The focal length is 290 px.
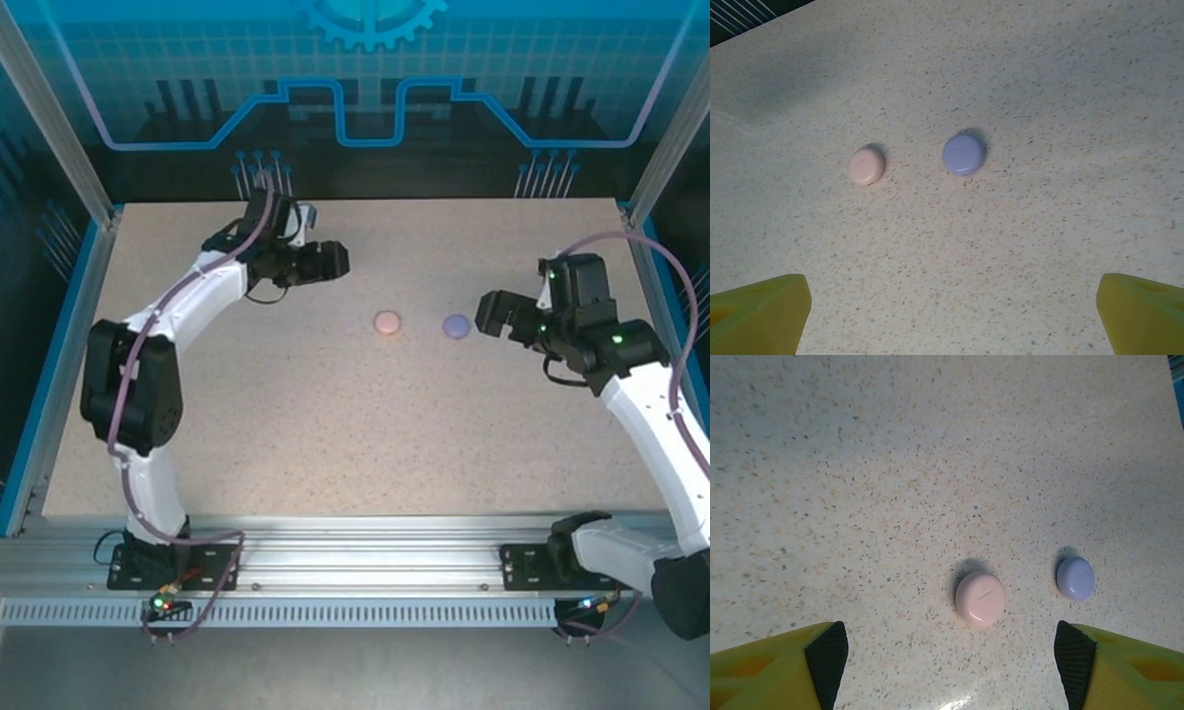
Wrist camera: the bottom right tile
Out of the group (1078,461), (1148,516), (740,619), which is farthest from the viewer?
(1148,516)

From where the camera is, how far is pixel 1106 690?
0.066 meters

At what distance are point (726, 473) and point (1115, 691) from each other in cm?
23.8

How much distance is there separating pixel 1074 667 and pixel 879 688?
0.184 metres

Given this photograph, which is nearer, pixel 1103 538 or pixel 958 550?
pixel 958 550

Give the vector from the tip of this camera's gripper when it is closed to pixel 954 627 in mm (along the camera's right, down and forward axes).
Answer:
(6, 51, 165)

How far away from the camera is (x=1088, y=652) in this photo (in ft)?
0.242

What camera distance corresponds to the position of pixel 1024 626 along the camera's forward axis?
0.296m

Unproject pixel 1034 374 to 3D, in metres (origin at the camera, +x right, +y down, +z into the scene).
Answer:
(0.109, -0.195, 0.353)

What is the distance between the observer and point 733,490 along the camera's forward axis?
0.631 ft

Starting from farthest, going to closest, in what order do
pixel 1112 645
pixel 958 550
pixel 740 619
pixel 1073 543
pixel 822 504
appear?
pixel 1073 543 → pixel 958 550 → pixel 822 504 → pixel 740 619 → pixel 1112 645

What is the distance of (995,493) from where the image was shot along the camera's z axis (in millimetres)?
299

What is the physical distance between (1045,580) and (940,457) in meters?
0.175

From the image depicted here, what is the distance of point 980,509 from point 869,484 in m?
0.110

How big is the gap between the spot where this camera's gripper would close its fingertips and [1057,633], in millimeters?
35

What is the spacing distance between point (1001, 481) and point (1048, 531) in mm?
84

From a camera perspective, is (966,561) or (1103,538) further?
(1103,538)

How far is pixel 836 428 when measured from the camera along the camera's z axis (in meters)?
0.230

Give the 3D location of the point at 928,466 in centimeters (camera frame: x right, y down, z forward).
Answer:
(-1.7, -6.1, 26.6)

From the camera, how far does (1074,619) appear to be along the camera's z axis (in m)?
0.332

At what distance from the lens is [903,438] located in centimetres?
25.8

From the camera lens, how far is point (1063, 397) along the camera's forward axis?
0.375 m

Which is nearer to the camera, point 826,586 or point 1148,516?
point 826,586

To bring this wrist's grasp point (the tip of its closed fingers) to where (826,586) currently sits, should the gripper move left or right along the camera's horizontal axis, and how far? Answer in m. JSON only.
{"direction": "left", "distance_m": 0.090}

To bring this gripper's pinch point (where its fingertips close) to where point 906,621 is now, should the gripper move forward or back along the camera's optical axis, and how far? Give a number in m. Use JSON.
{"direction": "forward", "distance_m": 0.145}

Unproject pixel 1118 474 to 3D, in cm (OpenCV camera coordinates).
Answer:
(24.8, -8.3, 41.3)
